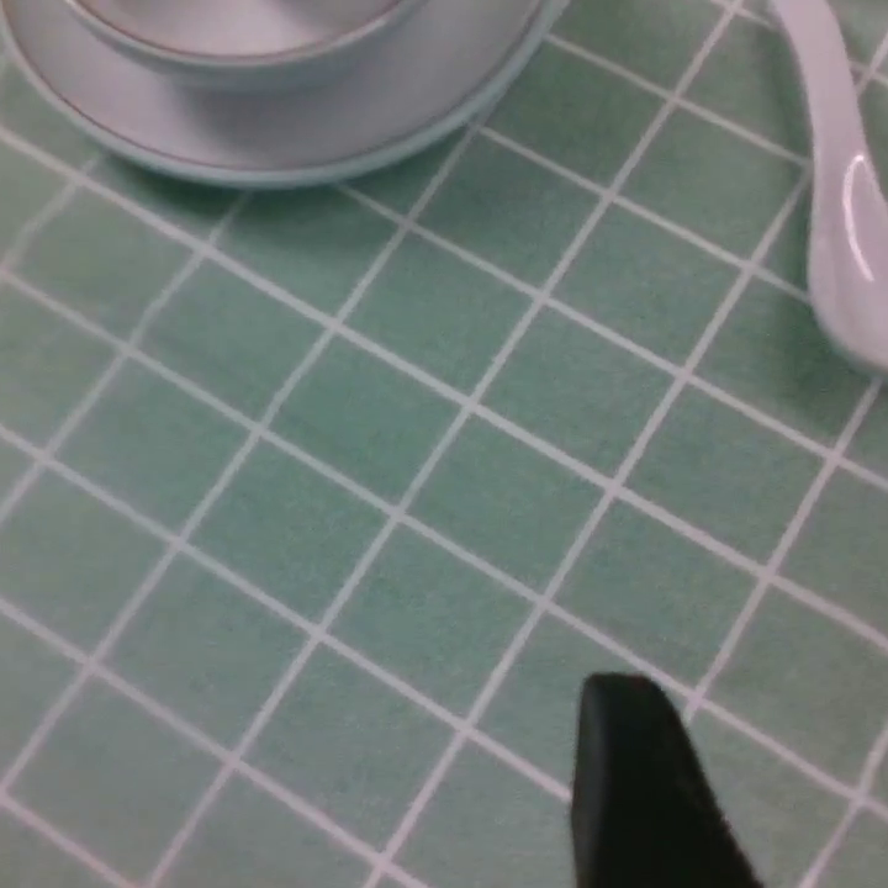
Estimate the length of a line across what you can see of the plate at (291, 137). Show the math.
Actual size ~ 13.8 cm
Edges: (45, 93), (500, 93)
Apparent size = 500 - 45 = 455 px
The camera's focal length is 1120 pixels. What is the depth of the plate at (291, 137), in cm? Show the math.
Distance = focal length * actual size / apparent size = 1120 * 13.8 / 455 = 34.0 cm
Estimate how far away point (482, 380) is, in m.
0.33
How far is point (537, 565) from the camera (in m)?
0.32
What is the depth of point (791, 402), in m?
0.33
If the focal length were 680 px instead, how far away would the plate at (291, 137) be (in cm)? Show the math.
Distance = focal length * actual size / apparent size = 680 * 13.8 / 455 = 20.6 cm
